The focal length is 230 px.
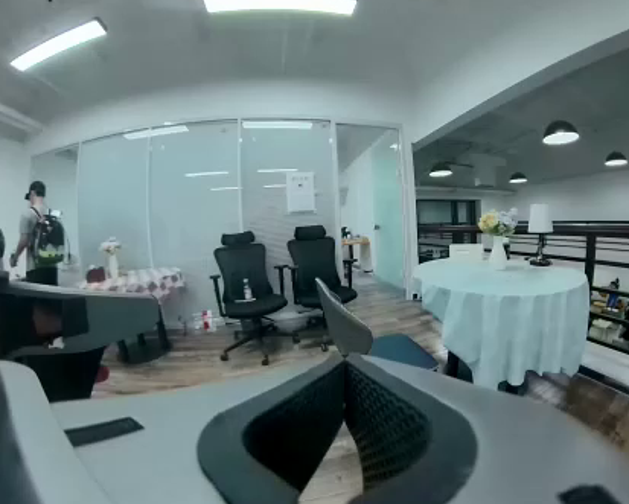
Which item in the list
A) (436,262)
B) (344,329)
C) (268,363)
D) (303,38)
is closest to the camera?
(344,329)

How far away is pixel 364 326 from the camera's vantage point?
772 millimetres

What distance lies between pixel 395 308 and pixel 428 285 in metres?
1.81

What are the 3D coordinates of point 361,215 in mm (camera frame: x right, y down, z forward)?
(930, -725, 4444)

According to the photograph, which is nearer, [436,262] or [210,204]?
[436,262]

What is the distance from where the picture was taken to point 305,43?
233.1 cm

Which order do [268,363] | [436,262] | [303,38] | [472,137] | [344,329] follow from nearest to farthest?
[344,329] → [436,262] → [268,363] → [303,38] → [472,137]

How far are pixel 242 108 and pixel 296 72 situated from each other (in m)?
0.83

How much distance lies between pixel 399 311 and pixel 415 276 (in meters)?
1.54

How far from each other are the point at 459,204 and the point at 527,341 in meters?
5.75

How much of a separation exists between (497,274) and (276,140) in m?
2.52

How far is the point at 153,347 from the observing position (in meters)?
2.07

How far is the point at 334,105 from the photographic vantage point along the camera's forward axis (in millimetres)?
2561

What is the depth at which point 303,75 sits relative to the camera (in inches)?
96.88

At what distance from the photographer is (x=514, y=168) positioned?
4.81 meters

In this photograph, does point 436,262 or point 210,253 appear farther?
point 210,253

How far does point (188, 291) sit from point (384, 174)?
9.968 feet

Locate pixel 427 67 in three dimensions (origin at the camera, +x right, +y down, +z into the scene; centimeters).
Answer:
(136.5, -235.6, 218.6)

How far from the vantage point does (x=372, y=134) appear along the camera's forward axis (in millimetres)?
2877

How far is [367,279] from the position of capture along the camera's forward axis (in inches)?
157.59

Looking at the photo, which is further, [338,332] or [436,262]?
[436,262]

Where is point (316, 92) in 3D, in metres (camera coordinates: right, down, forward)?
(-0.031, -1.992, 2.511)

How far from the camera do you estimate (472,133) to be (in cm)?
445.8
